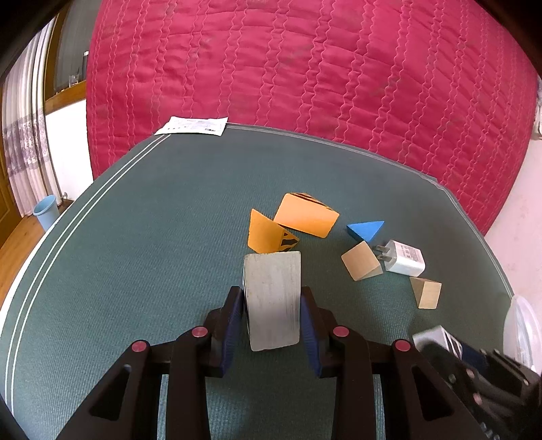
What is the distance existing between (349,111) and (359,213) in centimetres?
34.2

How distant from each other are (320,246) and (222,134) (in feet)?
1.048

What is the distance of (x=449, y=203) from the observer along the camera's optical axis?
381mm

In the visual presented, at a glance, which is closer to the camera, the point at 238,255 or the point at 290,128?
the point at 238,255

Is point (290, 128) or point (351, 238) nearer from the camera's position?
point (351, 238)

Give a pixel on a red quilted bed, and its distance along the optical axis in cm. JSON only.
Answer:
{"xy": [305, 68], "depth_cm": 36.9}

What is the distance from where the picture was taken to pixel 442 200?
0.376 m

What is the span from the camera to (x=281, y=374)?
111mm

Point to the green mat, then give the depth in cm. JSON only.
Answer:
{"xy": [152, 220], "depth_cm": 18.5}

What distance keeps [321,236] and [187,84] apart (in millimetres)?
513

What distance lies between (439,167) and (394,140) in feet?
0.642

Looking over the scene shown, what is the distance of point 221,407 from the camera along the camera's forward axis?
0.293 ft

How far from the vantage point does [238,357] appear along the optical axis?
0.115 metres

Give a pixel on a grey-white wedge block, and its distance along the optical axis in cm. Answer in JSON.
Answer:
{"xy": [273, 300], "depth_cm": 11.0}

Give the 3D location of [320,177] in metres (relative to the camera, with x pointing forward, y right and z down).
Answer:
(0.306, 0.074, -0.092)

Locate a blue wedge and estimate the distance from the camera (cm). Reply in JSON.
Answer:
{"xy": [366, 228], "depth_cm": 18.6}

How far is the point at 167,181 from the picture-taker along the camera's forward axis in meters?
0.237

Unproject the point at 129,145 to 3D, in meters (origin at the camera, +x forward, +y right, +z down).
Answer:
(0.497, -0.447, -0.289)

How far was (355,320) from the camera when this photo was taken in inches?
5.79

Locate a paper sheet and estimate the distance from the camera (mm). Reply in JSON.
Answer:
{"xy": [193, 126], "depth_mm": 381}

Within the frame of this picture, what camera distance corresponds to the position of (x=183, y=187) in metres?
0.231

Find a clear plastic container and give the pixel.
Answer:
(522, 325)
